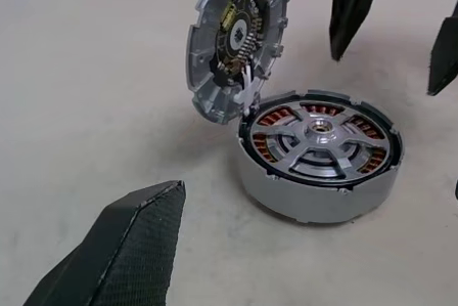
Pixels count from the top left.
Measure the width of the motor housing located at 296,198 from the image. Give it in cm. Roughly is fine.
9 centimetres

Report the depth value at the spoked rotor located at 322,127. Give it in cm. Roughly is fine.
23 centimetres

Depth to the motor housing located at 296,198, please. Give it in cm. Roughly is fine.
20 centimetres

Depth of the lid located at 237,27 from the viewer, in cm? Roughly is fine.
20 centimetres

